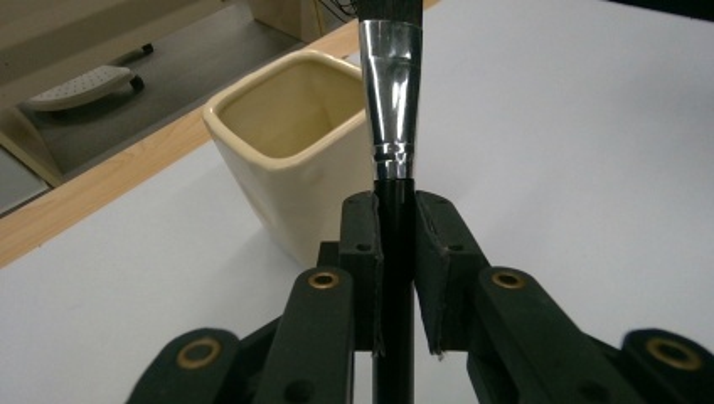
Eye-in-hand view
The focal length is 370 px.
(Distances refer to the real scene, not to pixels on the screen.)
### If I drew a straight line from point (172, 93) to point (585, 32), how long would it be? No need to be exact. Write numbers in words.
One hundred sixty-five centimetres

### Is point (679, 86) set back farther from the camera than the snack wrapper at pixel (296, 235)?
Not visible

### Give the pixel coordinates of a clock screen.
Clock screen not visible

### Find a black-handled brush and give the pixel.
(393, 160)

